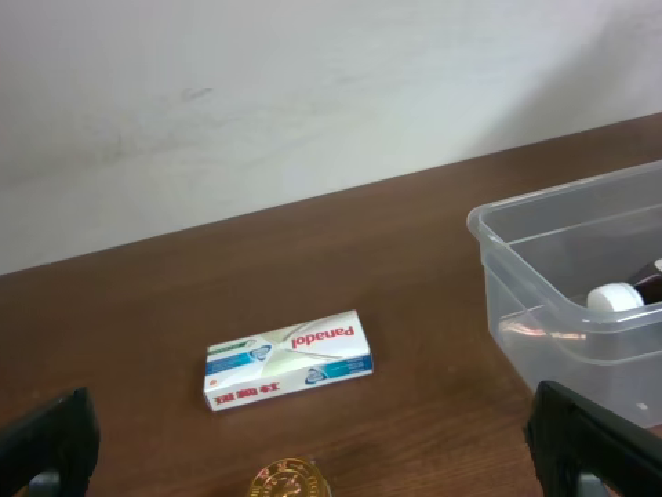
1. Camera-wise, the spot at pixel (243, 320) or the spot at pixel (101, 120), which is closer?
the spot at pixel (243, 320)
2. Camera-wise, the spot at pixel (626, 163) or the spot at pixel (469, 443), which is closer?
the spot at pixel (469, 443)
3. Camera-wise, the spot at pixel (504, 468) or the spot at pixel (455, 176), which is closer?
the spot at pixel (504, 468)
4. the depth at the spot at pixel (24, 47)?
approximately 0.504 meters
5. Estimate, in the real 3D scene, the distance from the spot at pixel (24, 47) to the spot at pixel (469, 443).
approximately 0.609 meters
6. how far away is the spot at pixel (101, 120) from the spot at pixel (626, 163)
approximately 0.647 meters
